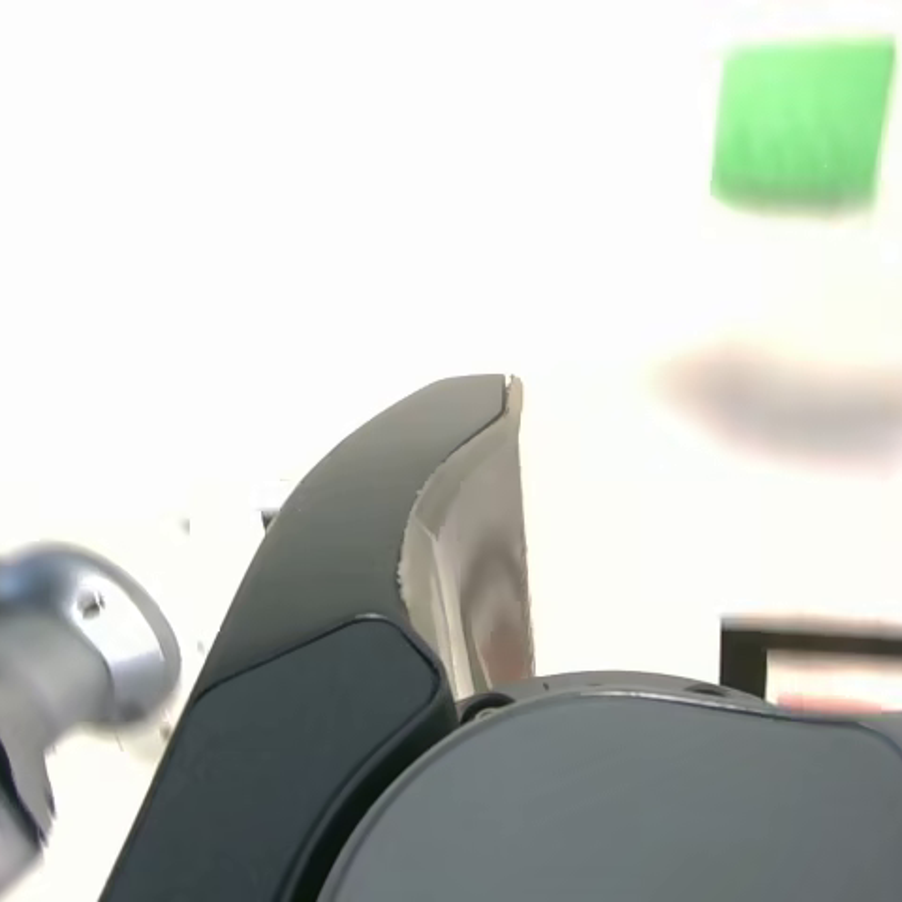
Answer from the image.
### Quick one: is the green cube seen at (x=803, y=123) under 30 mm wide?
No

